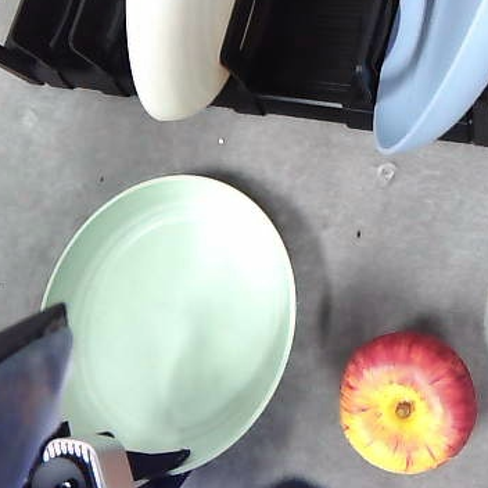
Compared with the apple, is the green plate at (172,282) further right or left in the photo? -> left
Relative to where the green plate at (172,282) is in the frame, is the apple up or down? -> down
